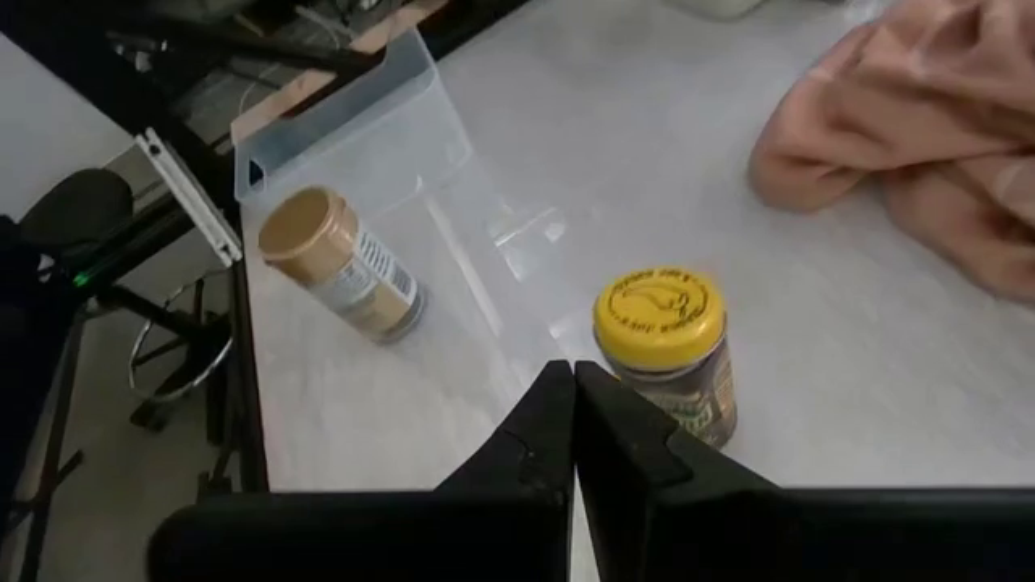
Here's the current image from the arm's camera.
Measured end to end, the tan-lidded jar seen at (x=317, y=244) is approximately twelve centimetres.
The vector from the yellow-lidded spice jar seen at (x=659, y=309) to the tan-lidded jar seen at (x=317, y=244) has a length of twenty-one centimetres.
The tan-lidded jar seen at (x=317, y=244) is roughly five centimetres across.
